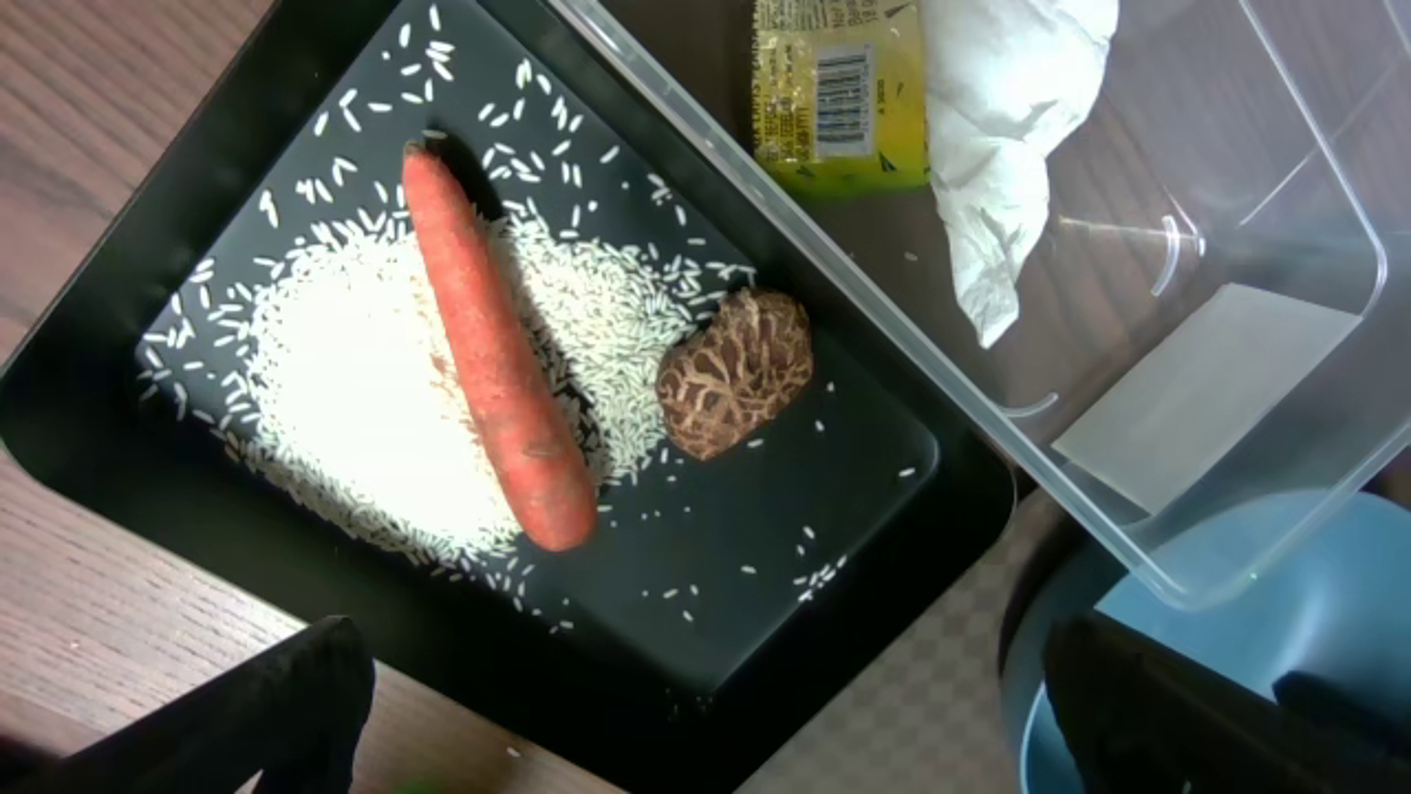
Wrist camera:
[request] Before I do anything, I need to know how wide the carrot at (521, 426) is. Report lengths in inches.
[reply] 0.9 inches
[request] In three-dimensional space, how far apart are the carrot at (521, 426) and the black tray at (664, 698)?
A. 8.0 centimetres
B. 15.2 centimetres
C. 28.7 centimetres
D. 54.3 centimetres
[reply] B. 15.2 centimetres
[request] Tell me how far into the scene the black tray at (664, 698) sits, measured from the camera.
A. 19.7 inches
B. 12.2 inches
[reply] B. 12.2 inches
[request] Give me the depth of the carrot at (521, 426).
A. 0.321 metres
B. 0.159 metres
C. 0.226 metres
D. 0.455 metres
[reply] C. 0.226 metres
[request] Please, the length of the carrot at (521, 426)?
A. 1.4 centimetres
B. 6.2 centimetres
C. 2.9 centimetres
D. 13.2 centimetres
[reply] D. 13.2 centimetres
